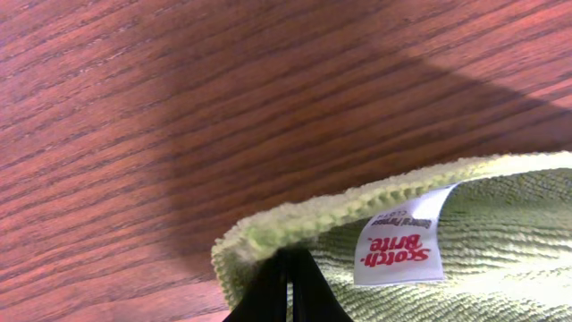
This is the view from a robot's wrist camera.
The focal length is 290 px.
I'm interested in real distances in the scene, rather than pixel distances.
distance from pixel (7,192) to pixel (433,17)?
Answer: ~6.2 inches
quick q: pixel (359,217) under 2 inches from the cam? True or false?
Answer: false
What is the distance between the camera and pixel (433,17)?
Answer: ~3.4 inches
Estimate how far from the lens pixel (347,127) is.
Answer: ~3.6 inches
Taking depth into account, what's the distance between pixel (439,21) and pixel (534,111)?
Answer: ~1.6 inches
How far is pixel (439,21) from where the picture was taken?
Answer: ~3.4 inches
